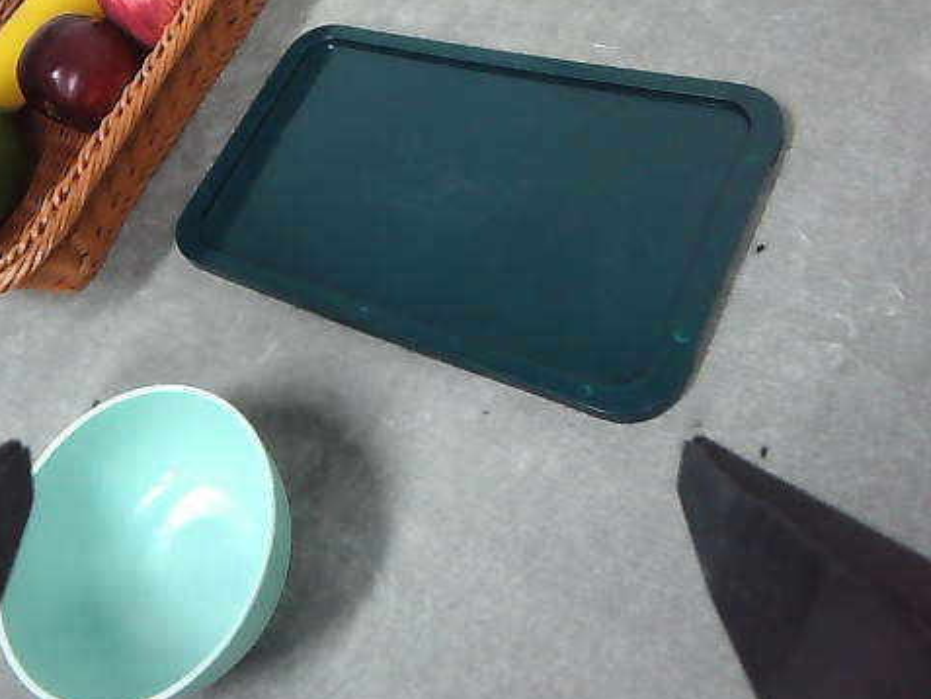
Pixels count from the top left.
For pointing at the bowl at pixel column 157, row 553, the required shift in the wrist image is down.
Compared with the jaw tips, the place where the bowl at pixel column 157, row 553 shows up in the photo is lower.
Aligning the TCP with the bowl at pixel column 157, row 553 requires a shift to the left.
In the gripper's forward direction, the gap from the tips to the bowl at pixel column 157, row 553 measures 20 cm.
